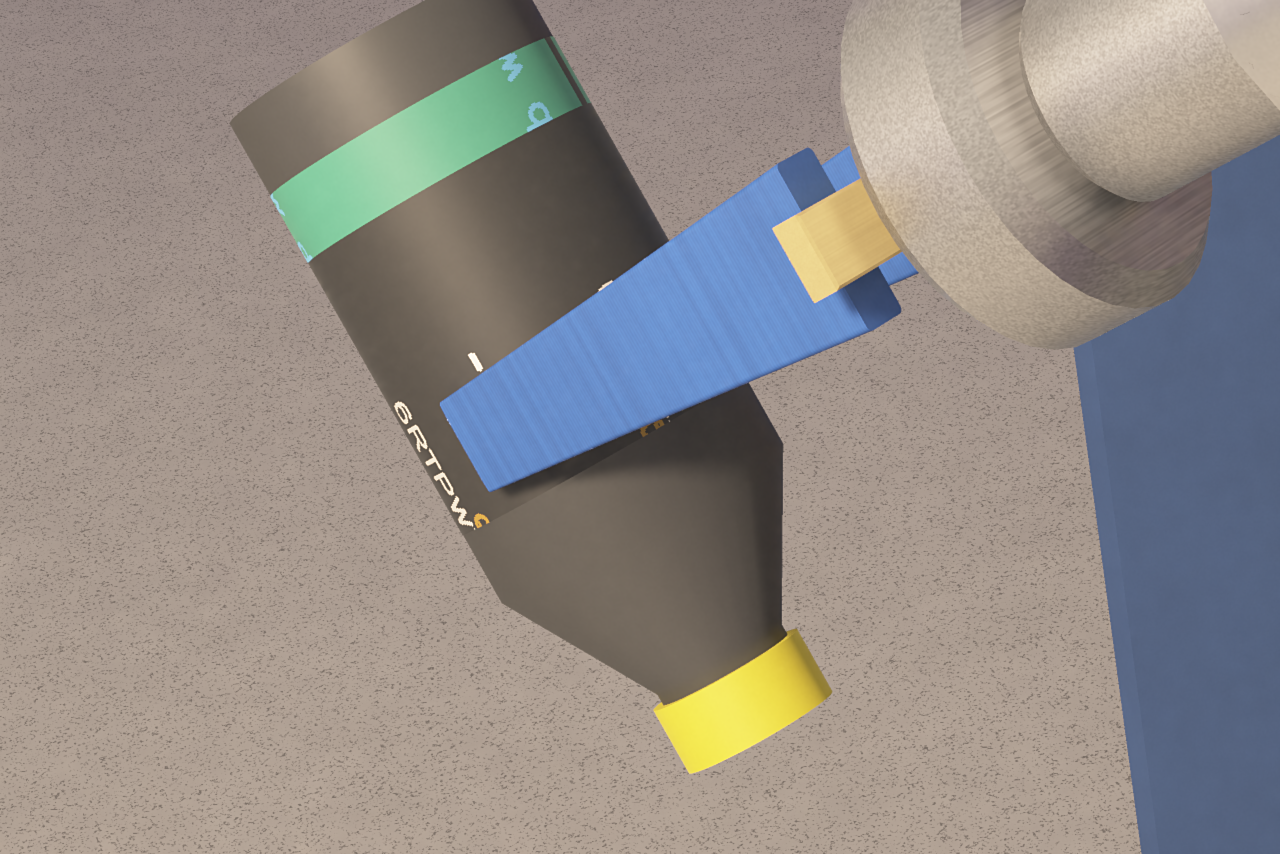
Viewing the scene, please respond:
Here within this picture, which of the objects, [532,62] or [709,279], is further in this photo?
[532,62]

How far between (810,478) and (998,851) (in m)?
0.51

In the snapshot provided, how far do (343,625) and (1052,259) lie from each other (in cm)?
224.5

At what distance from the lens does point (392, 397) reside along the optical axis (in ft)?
2.65

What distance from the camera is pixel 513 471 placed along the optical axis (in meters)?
0.79

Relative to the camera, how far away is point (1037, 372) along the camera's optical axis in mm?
3113

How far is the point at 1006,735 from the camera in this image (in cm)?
268.3

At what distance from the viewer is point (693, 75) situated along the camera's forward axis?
3.71m

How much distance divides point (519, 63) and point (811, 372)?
2379mm

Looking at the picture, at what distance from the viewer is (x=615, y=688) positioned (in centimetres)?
281.2

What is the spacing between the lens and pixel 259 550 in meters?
3.06

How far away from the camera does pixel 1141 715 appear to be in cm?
168.9

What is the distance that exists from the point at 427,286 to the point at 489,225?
15mm

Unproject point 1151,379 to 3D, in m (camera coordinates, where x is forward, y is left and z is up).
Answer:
(1.636, -0.185, 0.017)

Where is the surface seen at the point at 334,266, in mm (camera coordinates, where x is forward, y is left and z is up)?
(802, 54, 28)

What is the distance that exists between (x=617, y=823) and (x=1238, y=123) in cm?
197.6

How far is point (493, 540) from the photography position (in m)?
0.80

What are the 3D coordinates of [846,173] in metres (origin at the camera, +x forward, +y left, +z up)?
(0.806, -0.037, 0.045)

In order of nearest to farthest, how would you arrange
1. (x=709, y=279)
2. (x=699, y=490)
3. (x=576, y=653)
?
1. (x=709, y=279)
2. (x=699, y=490)
3. (x=576, y=653)

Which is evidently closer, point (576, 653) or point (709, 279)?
point (709, 279)

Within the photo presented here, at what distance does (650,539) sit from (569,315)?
49 millimetres

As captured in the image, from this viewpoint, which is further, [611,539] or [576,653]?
[576,653]

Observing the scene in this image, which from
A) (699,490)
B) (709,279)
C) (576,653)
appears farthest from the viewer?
(576,653)
